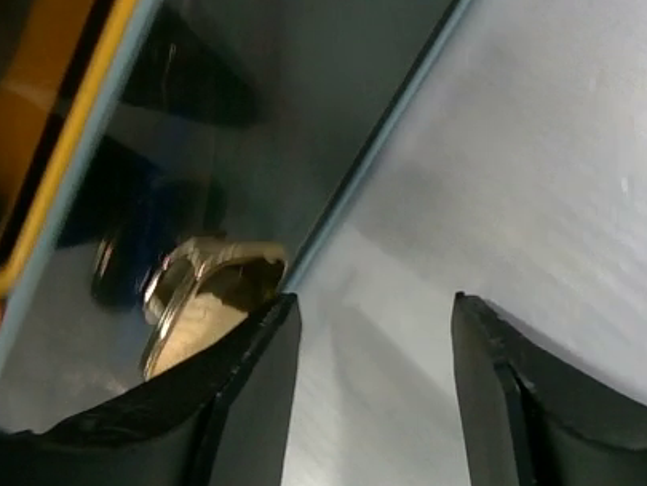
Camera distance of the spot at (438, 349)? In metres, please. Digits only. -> 0.151
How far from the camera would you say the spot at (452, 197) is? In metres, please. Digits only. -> 0.147
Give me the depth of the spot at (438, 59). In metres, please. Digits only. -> 0.145
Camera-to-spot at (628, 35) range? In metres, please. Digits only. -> 0.122
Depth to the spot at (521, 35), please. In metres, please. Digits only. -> 0.135
